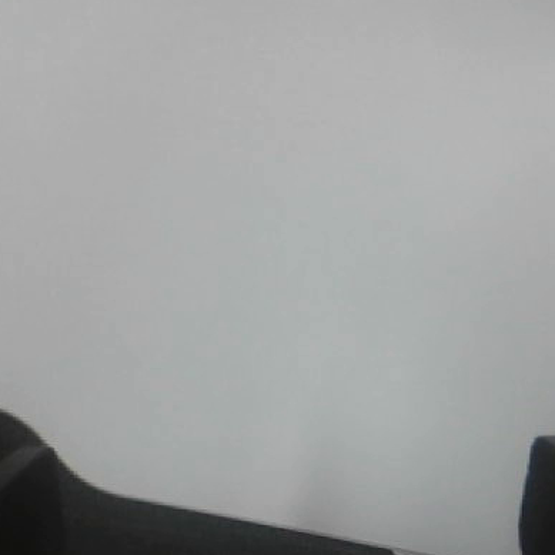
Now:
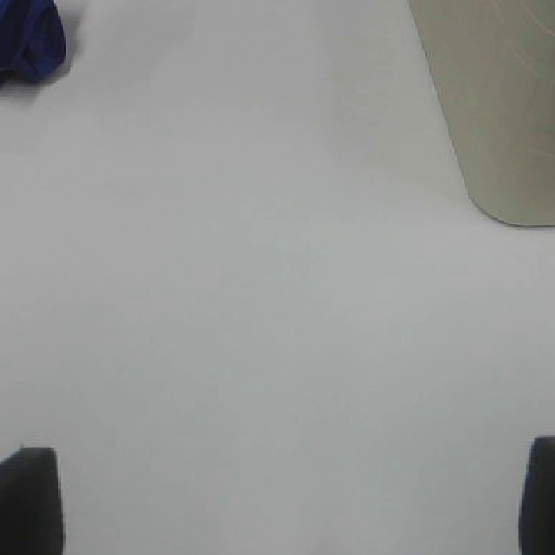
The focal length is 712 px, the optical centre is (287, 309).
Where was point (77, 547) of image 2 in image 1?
[109, 405]
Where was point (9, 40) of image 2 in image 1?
out of view
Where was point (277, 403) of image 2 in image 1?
[335, 270]
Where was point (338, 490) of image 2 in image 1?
[393, 376]
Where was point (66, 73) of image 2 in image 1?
out of view
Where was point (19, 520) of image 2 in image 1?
on the gripper
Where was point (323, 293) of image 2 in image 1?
[403, 142]
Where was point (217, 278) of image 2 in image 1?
[280, 111]
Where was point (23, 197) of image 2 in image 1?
out of view
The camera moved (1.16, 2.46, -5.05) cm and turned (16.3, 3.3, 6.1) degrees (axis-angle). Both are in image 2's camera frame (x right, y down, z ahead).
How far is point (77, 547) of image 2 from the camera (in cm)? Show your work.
In image 1: (109, 405)
Lens distortion: small
Corrected for the turn = (109, 405) rotated by (-16.3, -3.3, -6.1) degrees = (70, 653)
Shift in y = 653 − 547 = 106 px
Pixels from centre = 653 − 309 = 344 px
Depth = (focal length × move down − pixels from centre × move ahead) ÷ shift = (712 × 2.46 − 344 × (-5.05)) ÷ 106 = (1751.52 − (-1737.2)) ÷ 106 = 3488.72 ÷ 106 = 32.9 cm
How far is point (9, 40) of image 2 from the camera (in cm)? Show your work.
In image 1: out of view, so can't triangulate
Depth by eye ≈ 43.9 cm
